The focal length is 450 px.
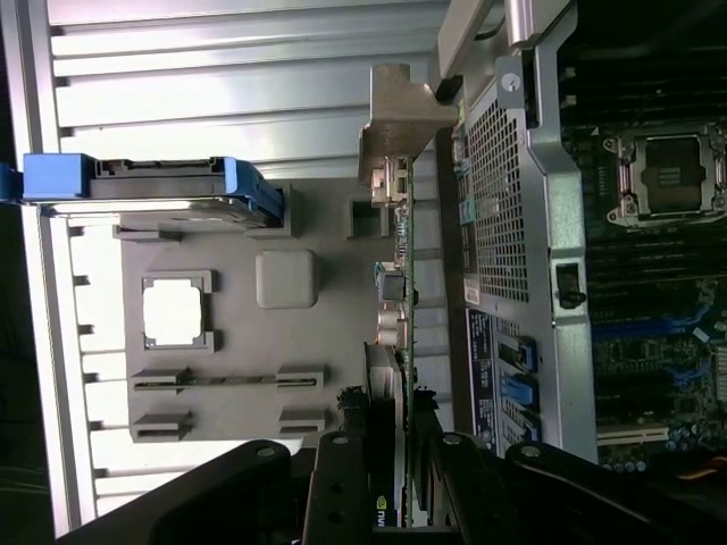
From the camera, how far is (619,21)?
0.937 feet

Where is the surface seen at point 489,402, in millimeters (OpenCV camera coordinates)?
(99, 98, 349)

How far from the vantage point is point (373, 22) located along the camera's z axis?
1.161 feet

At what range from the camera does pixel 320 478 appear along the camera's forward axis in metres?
0.090

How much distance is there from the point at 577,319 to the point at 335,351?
204mm

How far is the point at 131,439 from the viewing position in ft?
1.204

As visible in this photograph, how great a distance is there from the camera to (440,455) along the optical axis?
4.01 inches

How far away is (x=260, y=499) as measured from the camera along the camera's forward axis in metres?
0.098

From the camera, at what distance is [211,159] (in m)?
0.205

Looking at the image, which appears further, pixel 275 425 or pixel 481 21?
pixel 275 425

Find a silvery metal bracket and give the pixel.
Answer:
(391, 124)

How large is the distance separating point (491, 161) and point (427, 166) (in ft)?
0.338

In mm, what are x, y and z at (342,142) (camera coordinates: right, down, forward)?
(-16, -109, 358)

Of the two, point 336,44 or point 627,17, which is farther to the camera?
point 336,44

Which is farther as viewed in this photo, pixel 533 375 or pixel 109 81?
pixel 109 81

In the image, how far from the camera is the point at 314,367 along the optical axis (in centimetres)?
35.2

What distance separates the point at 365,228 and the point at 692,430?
30.5cm

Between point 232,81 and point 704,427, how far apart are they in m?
0.468
